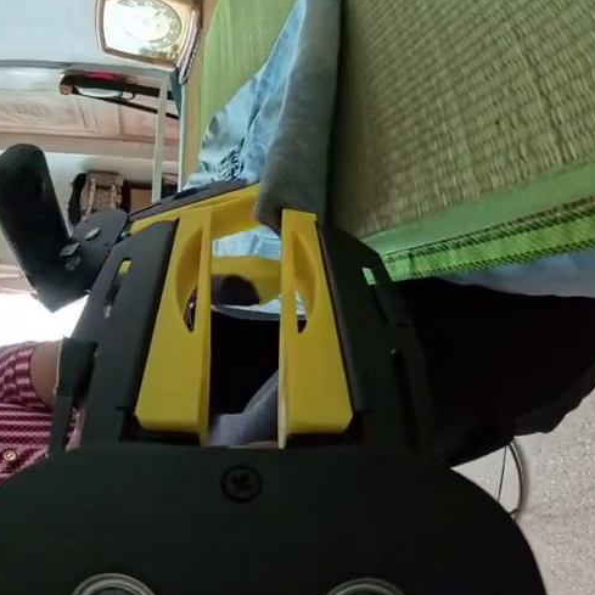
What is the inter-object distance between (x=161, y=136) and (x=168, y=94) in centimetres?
26.6

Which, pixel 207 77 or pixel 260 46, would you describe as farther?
pixel 207 77

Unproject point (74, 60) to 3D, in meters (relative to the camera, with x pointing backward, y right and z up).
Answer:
(-1.190, -1.112, 1.154)

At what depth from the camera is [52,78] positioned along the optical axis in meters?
1.293

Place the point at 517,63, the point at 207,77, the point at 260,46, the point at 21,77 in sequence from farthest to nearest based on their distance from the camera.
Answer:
1. the point at 21,77
2. the point at 207,77
3. the point at 260,46
4. the point at 517,63

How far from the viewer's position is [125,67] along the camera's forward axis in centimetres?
131.2

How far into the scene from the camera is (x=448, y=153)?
0.179 metres

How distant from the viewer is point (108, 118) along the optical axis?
189.4 cm

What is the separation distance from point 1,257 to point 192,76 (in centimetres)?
340.6

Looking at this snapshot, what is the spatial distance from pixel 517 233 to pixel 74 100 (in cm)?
234.9

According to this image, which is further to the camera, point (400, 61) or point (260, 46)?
point (260, 46)

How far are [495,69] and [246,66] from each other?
1.838 feet

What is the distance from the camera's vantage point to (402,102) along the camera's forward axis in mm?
208

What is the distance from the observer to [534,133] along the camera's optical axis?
13.0cm

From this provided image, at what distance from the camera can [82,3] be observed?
2.798ft

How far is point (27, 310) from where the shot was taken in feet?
10.469

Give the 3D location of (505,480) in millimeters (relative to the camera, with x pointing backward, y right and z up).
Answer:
(-796, 566, -513)

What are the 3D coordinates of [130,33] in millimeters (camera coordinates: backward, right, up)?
(-1042, -695, 1102)

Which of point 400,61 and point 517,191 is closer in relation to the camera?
point 517,191

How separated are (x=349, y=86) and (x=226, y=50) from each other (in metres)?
0.636

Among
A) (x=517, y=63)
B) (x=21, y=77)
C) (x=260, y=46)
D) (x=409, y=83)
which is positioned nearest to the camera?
(x=517, y=63)

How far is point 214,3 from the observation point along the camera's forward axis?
0.790 meters

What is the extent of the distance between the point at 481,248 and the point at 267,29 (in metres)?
0.529
